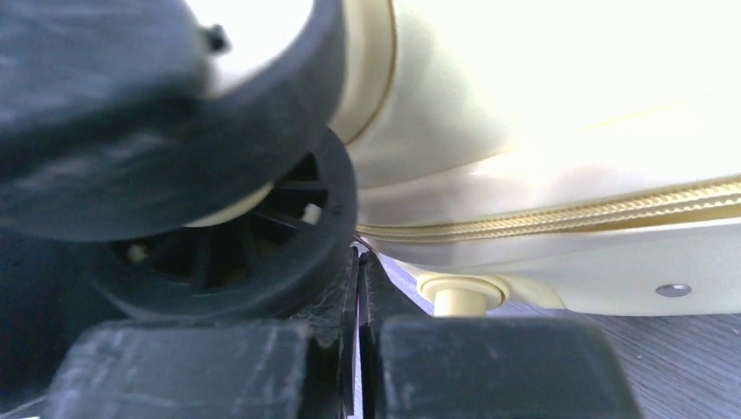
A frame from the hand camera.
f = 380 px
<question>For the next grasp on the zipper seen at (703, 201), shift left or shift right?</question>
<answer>The zipper seen at (703, 201)? right.</answer>
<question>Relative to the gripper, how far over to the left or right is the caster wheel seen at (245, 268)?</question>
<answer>Just about 2.2 centimeters to the left.</answer>
